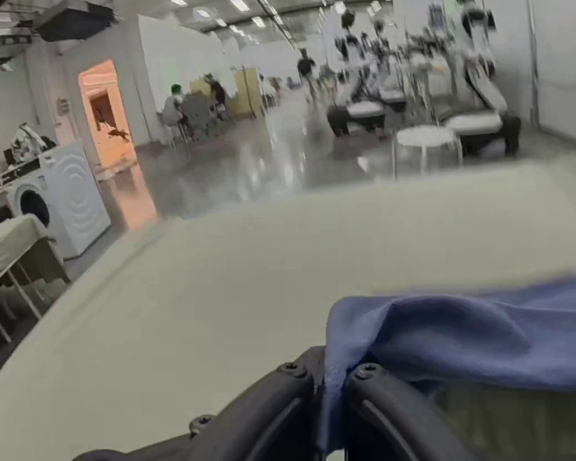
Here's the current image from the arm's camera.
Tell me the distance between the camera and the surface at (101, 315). approx. 63.1 centimetres
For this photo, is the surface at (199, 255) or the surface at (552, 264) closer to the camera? the surface at (552, 264)
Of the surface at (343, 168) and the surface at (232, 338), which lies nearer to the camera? the surface at (232, 338)
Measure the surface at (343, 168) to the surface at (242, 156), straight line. approx. 173.3 centimetres
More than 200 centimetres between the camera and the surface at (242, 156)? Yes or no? yes
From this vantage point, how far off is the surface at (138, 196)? approx. 355.4 centimetres
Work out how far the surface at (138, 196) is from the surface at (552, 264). approx. 388.3 centimetres
